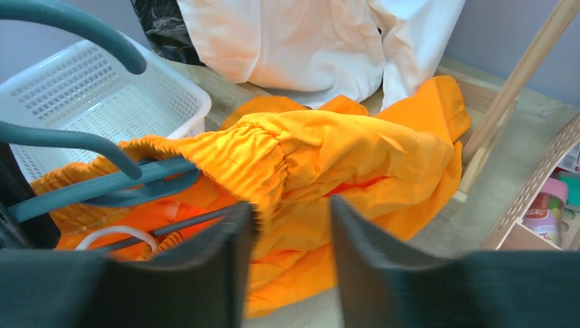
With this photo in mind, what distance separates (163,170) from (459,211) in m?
0.416

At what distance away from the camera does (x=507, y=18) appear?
0.502 meters

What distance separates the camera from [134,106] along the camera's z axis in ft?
1.945

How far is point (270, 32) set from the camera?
0.424 m

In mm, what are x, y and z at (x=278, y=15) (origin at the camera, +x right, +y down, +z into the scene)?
(-24, -215, 414)

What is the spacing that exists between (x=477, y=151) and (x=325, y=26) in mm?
290

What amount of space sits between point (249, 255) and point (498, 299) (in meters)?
0.101

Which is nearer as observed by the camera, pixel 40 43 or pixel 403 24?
pixel 403 24

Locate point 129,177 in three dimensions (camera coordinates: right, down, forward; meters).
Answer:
(-0.079, 0.004, 0.140)

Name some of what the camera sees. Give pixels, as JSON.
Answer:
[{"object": "orange fabric", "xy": [328, 164]}]

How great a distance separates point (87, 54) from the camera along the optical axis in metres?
0.567

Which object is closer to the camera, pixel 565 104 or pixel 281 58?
pixel 281 58

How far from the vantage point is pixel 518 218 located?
0.324 m

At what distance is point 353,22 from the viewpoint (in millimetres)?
439

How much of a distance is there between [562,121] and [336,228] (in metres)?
0.592

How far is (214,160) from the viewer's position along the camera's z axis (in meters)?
0.141

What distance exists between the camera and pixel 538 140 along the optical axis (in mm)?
485

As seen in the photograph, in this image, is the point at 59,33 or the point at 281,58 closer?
the point at 281,58
